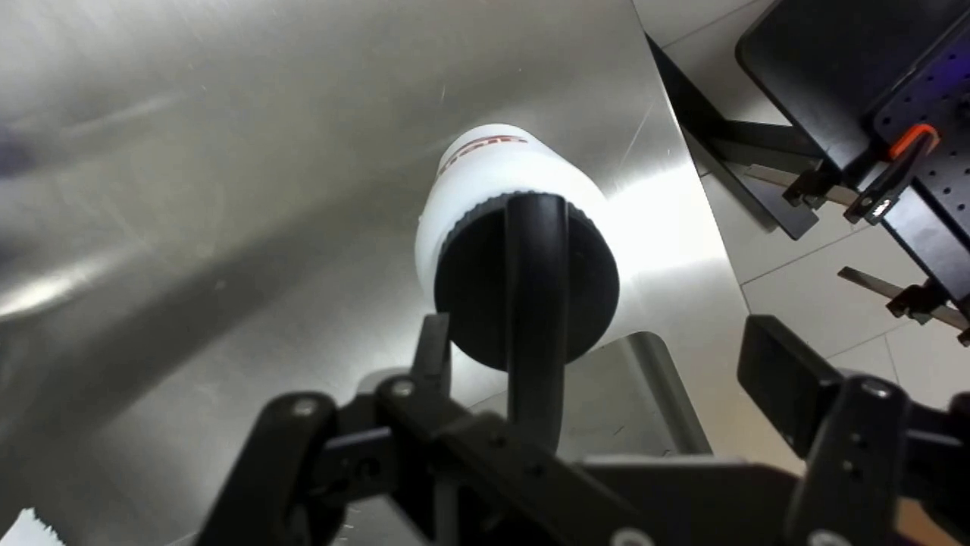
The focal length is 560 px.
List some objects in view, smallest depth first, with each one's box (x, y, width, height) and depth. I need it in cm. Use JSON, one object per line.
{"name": "black metal stand", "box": [505, 194, 65, 258], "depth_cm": 14.6}
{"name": "orange and black clamp", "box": [844, 124, 96, 101], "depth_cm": 53.0}
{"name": "black metal stand", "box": [647, 36, 174, 204], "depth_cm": 85.7}

